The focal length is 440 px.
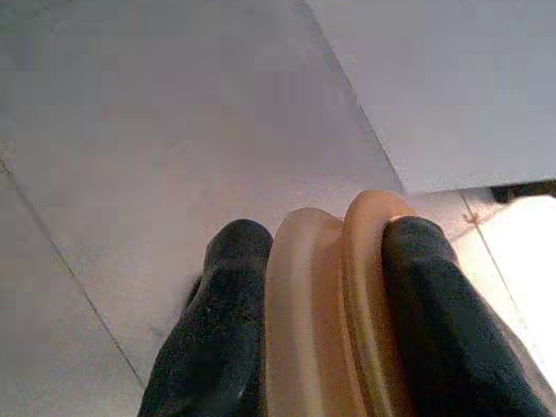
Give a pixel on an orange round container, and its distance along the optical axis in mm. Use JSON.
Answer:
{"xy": [337, 332], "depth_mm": 72}

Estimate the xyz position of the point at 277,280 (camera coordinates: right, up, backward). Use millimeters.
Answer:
(0, -13, -79)

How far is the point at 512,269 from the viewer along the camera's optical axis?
0.734m

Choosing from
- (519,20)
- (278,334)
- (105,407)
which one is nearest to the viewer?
(278,334)

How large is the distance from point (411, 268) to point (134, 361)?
63.2 cm

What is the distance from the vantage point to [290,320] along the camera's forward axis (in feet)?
0.236

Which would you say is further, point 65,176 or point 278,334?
point 65,176

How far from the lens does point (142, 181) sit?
2.066 feet

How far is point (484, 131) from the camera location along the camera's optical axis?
0.447m

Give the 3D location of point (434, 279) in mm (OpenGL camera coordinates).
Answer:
(25, -12, -69)

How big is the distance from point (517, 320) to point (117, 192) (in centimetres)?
69.9

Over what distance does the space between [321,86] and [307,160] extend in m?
0.114

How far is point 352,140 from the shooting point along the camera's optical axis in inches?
26.08

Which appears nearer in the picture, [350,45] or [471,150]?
[471,150]

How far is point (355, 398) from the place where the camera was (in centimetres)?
6.4

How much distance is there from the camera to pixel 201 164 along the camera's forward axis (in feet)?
2.090

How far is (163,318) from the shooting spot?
628 mm

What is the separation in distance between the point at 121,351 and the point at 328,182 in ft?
1.289
